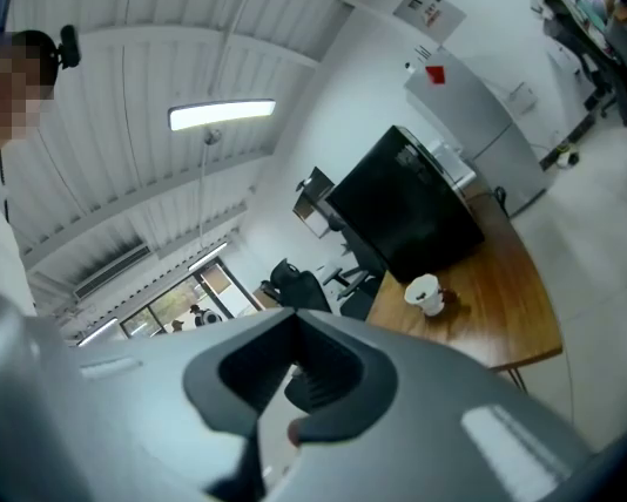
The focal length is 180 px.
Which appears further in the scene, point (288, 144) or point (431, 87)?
point (288, 144)

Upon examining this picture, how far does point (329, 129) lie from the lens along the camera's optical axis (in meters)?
2.046

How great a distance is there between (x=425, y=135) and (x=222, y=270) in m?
5.114

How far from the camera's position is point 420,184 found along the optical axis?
0.464 metres

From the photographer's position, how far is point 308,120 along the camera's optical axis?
6.939 feet

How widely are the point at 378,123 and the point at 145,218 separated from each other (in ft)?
10.909

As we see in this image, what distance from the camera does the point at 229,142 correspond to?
6.691ft

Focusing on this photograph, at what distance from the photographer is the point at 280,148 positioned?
265.0 centimetres

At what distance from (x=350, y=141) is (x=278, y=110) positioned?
3.948 ft

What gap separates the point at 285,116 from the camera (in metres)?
2.301

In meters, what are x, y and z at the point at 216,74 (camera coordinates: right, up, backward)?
(-0.893, 1.652, -1.022)

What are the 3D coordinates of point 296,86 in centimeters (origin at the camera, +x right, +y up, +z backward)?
(-18.9, 228.2, -182.8)

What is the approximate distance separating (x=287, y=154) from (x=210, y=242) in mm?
3062

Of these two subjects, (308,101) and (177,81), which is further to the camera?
(308,101)

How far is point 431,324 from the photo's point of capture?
44.5 cm

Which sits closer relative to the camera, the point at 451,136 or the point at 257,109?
the point at 451,136

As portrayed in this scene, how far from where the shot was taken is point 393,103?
1476 millimetres

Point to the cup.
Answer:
(423, 294)
